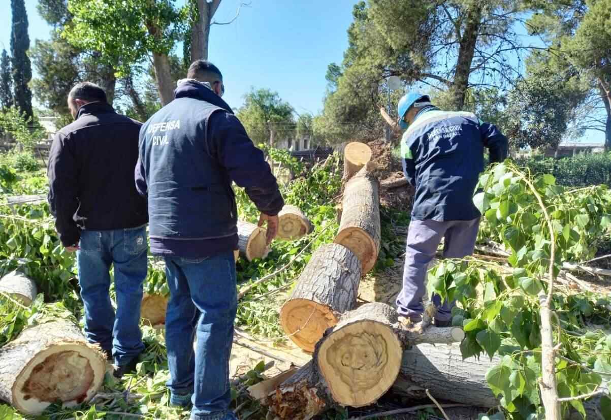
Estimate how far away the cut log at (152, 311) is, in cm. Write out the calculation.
Endpoints: (153, 293), (153, 326)
True span ~ 28.0 cm
Span in pixels = 326 - 293 = 33 px
Focal length ~ 410 px
Distance from the camera = focal length * true span / span in pixels = 410 * 28.0 / 33 = 347.9 cm
